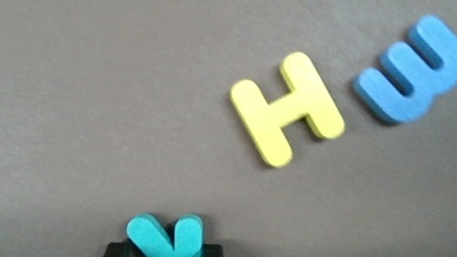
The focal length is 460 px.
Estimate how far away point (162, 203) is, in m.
0.161
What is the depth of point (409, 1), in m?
0.163
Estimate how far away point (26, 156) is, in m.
0.163
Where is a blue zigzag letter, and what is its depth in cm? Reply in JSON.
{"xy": [428, 78], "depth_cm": 15.4}
